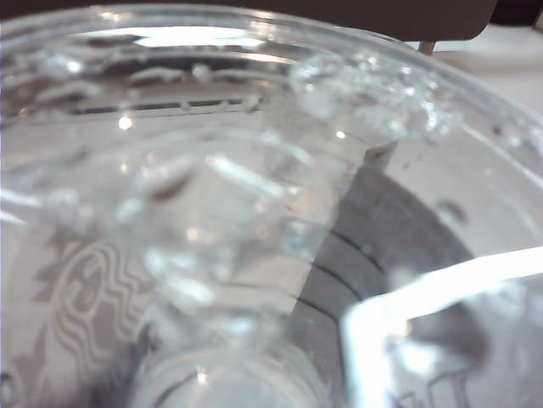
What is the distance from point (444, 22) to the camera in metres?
0.60

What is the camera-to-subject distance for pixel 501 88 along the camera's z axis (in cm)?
57.1

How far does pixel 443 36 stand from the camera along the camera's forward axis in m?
0.61

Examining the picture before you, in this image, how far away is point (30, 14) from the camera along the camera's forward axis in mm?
426

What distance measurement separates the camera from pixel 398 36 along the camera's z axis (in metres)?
0.60

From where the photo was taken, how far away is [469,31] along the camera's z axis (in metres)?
0.62

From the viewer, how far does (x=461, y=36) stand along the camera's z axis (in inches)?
24.34

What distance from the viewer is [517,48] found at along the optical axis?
2.513 feet
